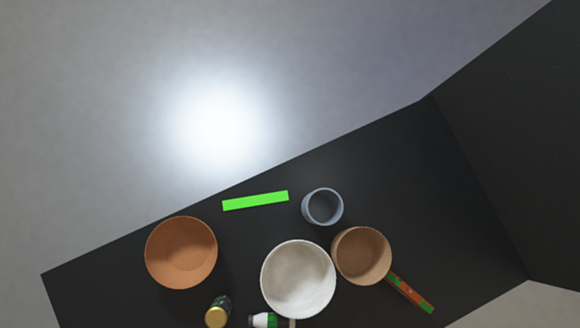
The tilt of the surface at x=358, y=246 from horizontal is 0°.
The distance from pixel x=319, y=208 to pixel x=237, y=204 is 24.0 cm.
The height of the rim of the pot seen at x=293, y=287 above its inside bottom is 9.5 cm.
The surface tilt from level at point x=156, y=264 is 65°.
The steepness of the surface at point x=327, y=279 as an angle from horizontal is 80°.
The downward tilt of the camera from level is 80°.
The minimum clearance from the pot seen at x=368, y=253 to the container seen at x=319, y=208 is 3.9 cm.
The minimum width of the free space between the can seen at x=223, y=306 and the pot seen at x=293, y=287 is 9.6 cm.
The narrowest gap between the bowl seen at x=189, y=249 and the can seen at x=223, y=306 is 6.4 cm.
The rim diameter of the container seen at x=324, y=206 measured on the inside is 8.9 cm.
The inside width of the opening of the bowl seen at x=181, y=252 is 18.4 cm.
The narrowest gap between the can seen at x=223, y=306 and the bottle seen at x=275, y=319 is 5.1 cm.
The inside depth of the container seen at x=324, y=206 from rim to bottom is 12.3 cm.
